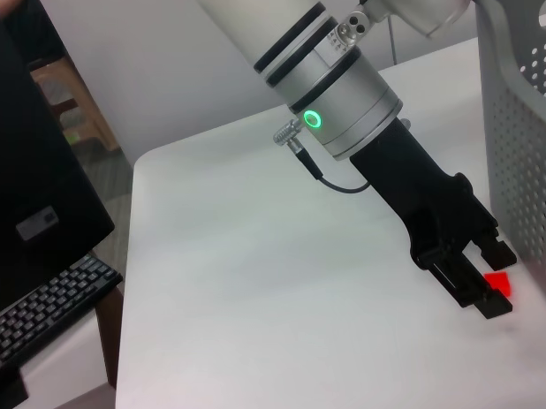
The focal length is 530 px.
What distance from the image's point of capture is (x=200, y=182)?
0.605 metres

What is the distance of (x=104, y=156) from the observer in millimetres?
2258

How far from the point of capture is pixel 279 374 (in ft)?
1.258

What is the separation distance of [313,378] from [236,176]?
276mm

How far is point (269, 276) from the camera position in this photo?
1.512 ft

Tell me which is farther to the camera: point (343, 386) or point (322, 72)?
point (343, 386)

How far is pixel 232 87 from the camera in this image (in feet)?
2.296

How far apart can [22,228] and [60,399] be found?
224 mm

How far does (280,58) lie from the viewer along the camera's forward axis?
1.008ft

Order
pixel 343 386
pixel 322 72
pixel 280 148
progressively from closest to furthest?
pixel 322 72 → pixel 343 386 → pixel 280 148

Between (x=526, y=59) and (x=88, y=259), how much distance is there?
0.691m

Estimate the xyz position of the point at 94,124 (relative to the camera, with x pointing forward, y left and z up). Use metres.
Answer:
(2.265, 0.746, 0.334)

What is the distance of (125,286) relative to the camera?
0.505 metres

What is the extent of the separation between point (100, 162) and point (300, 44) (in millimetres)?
2066

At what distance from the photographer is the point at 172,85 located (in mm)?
691

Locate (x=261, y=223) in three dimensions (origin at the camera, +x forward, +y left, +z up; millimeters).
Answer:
(519, 11, -18)

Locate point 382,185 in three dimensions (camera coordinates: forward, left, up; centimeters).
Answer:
(33.9, -7.0, 1.2)

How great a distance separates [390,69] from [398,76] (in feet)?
0.084

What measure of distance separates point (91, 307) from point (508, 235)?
0.603 m

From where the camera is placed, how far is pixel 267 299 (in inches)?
17.36

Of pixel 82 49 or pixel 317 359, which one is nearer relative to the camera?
pixel 317 359

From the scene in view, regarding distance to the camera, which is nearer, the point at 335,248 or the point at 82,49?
the point at 335,248

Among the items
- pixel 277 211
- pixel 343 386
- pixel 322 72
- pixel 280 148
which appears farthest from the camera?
pixel 280 148
